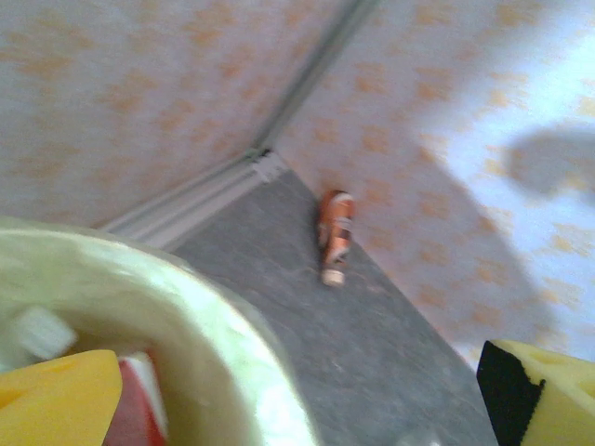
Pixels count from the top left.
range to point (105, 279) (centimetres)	21
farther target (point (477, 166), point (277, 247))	point (277, 247)
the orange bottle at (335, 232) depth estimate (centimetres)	61
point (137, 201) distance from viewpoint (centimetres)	55
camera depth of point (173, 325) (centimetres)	23
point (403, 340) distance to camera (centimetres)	64
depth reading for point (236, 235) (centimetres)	57
